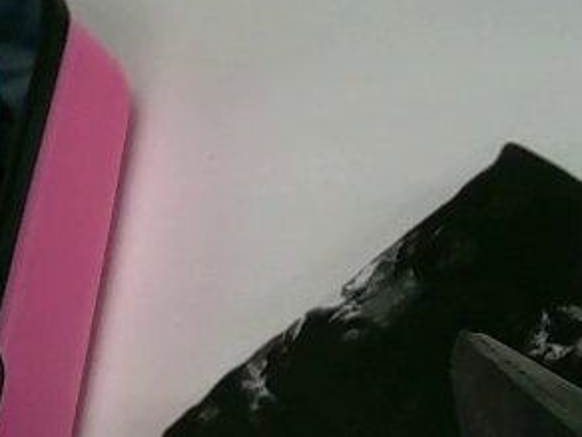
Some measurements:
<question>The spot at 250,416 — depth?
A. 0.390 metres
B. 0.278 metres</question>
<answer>A</answer>
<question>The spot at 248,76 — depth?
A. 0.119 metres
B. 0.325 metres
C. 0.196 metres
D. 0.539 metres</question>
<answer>D</answer>
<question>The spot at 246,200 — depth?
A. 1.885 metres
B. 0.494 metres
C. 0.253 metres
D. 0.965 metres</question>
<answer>B</answer>
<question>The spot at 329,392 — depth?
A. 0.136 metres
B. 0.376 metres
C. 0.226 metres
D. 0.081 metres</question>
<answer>B</answer>
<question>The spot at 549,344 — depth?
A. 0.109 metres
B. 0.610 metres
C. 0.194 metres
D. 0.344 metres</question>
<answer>D</answer>
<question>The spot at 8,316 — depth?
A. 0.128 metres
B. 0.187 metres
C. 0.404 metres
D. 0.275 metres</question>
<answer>C</answer>
